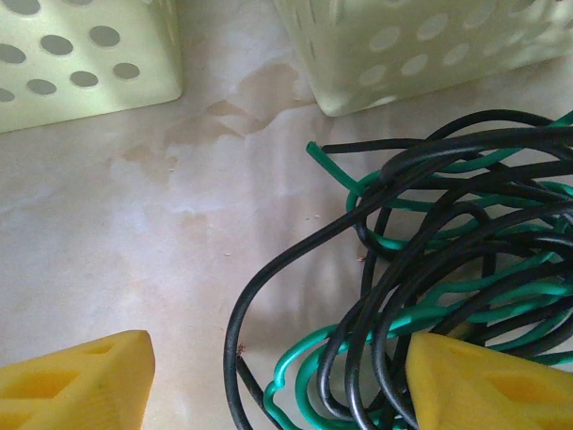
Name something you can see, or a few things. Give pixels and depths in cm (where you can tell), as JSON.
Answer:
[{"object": "thin glossy black wire", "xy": [289, 255]}, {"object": "marbled beige tabletop", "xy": [124, 232], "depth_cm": 12.8}]

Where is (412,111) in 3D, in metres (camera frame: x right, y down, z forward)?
(0.048, -0.040, 0.143)

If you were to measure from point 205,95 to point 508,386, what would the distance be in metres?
0.135

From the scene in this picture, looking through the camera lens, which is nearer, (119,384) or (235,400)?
(119,384)

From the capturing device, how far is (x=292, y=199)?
131 millimetres

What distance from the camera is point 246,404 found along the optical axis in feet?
0.353

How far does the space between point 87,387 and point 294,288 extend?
0.068 metres

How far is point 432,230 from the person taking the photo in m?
0.093

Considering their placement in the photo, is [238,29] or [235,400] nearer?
[235,400]

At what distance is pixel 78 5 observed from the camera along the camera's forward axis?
0.319 feet

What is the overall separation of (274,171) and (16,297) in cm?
9.7

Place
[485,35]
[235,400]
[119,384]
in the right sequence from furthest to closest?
[485,35]
[235,400]
[119,384]

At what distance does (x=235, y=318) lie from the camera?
0.097 metres

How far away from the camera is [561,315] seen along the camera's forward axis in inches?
3.96

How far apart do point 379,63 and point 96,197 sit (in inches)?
4.25

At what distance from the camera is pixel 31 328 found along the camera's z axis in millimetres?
116

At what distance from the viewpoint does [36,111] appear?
134 millimetres

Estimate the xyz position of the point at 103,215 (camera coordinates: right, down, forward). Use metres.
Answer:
(-0.065, 0.000, 0.130)
